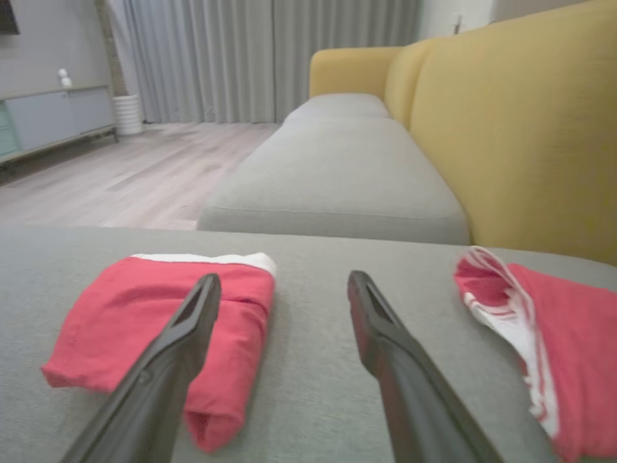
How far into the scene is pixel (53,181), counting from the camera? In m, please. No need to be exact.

1.91

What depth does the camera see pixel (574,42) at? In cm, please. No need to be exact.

46

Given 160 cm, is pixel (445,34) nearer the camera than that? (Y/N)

N

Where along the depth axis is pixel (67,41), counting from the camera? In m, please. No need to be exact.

2.68

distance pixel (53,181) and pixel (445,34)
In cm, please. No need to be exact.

278

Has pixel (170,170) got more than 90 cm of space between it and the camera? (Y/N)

Y

